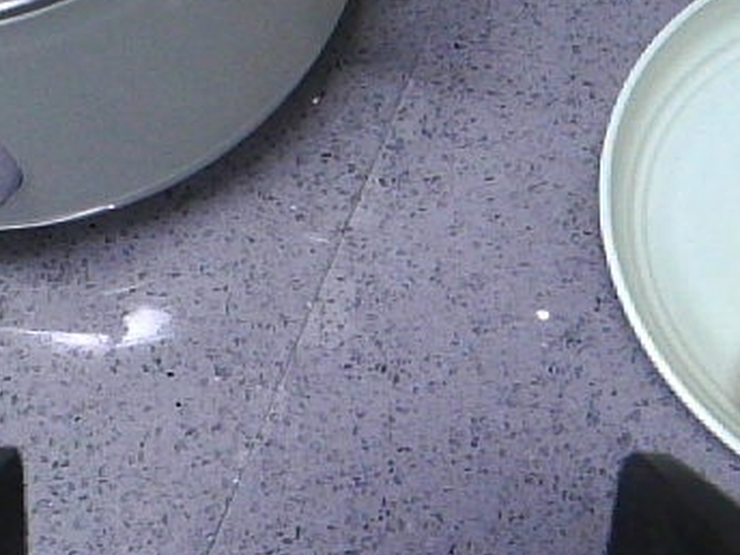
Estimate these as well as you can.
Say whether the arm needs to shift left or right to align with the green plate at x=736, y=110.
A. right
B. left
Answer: A.
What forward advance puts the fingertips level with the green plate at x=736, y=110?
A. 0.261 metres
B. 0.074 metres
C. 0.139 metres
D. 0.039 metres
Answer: A.
